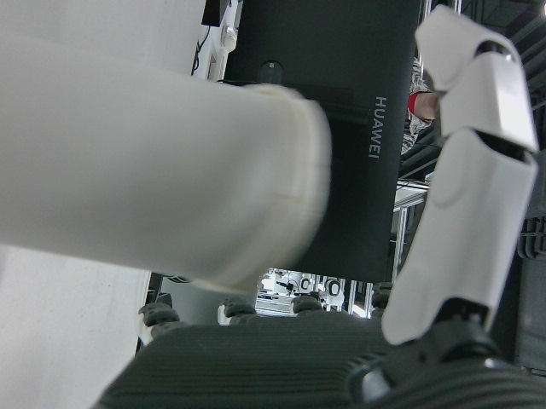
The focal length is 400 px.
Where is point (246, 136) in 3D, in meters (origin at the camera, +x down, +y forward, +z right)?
(-0.027, 0.154, -0.011)

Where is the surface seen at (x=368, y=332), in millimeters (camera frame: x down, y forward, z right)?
(31, 98, 23)

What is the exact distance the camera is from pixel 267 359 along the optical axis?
0.282 feet

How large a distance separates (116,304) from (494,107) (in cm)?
36.0

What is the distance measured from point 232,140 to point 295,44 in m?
0.605

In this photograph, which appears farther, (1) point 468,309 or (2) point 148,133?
(2) point 148,133

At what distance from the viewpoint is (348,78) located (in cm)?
68.3

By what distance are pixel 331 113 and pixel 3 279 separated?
0.504 meters

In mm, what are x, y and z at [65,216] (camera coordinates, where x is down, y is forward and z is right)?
(4, 159, -84)

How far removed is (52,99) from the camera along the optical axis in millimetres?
153

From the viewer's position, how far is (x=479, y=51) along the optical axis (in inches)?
3.80

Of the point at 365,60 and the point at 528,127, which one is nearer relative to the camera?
the point at 528,127

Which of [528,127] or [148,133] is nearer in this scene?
[528,127]

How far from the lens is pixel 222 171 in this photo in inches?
5.98

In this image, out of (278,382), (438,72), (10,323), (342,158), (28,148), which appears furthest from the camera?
(342,158)

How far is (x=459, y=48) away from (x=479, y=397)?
0.261 ft

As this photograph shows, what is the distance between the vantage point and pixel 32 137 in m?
0.148

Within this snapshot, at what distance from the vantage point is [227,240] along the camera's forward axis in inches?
5.78

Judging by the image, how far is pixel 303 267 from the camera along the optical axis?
69.2 centimetres

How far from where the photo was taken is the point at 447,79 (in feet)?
0.328

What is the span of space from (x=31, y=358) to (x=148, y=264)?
134 millimetres

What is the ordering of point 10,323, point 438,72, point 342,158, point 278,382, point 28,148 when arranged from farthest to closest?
point 342,158
point 10,323
point 28,148
point 438,72
point 278,382

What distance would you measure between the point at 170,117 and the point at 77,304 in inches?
7.80
